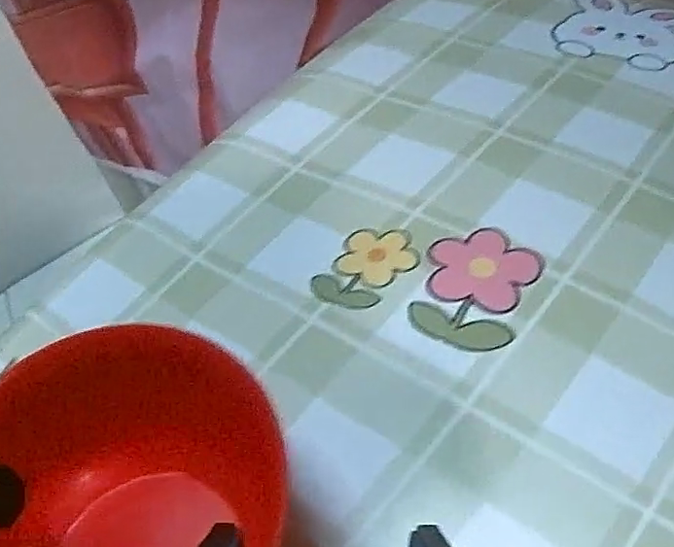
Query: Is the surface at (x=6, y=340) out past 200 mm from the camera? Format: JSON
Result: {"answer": true}
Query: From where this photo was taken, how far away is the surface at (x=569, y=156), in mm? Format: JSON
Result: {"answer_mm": 299}
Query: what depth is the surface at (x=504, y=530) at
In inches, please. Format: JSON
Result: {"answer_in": 7.8}
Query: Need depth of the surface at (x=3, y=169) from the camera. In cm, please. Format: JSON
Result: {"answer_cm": 99.0}
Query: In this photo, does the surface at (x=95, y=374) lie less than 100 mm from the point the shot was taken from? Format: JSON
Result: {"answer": false}
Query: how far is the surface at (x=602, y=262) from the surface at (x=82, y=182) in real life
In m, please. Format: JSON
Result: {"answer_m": 0.955}
